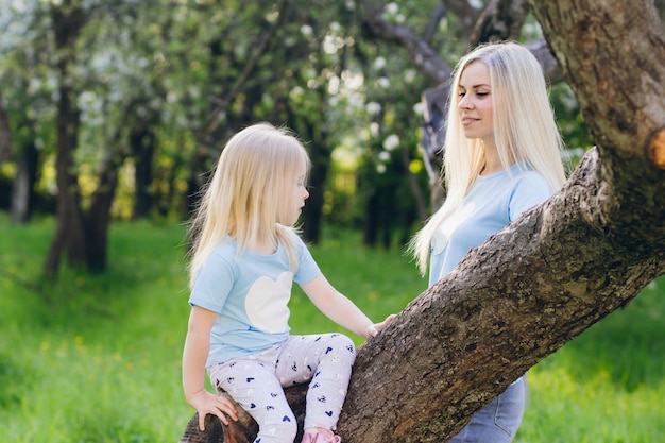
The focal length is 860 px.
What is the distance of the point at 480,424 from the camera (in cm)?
242

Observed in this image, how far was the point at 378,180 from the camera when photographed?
13.9 meters

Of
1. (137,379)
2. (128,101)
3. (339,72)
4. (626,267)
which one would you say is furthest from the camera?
(128,101)

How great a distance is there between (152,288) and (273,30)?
4.13 m

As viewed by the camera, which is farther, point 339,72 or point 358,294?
point 358,294

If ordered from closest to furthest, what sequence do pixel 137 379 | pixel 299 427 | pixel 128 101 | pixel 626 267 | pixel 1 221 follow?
pixel 626 267 → pixel 299 427 → pixel 137 379 → pixel 128 101 → pixel 1 221

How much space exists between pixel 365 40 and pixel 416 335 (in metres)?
4.33

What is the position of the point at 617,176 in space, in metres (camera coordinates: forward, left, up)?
(1.61, -0.54, 0.08)

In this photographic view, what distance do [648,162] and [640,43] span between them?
0.69 feet

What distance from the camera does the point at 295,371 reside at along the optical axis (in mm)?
2381

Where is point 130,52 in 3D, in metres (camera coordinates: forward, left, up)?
(8.24, 1.95, 1.63)

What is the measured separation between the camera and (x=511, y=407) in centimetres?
240

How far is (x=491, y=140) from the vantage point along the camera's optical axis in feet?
8.14

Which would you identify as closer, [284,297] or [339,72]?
[284,297]

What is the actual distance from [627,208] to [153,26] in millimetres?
7023

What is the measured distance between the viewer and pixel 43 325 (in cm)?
834

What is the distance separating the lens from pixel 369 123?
7531mm

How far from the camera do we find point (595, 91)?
1.53 metres

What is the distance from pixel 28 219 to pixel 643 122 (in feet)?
60.0

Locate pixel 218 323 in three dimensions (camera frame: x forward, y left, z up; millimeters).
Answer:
(2420, 323, -288)

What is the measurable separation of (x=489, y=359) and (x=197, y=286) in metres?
0.80

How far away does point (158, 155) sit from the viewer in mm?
18438

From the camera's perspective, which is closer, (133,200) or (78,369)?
(78,369)
